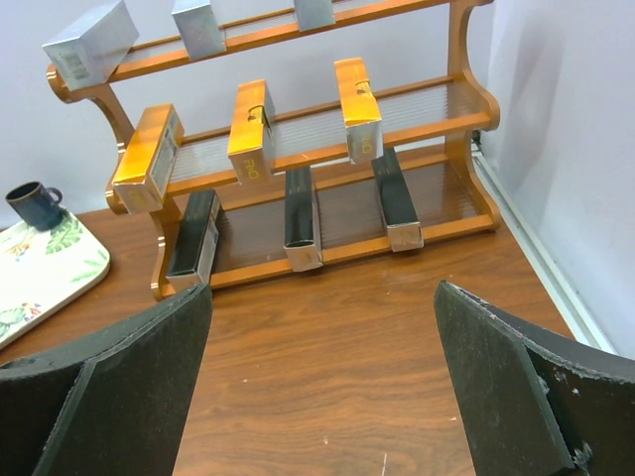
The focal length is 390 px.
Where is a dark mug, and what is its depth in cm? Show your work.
Pixel: (32, 203)
Edges: (21, 186), (59, 223)
Size in pixels = √((59 − 21)² + (223 − 186)²) = 53 px
Actual size ≈ 9.6 cm
Depth = focal length × actual size / size in pixels = 390 × 9.6 / 53 = 70.6 cm
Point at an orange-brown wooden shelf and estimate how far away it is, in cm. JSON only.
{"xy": [466, 104], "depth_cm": 51.2}
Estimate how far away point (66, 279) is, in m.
0.63
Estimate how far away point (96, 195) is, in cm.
79.8
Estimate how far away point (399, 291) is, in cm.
50.6
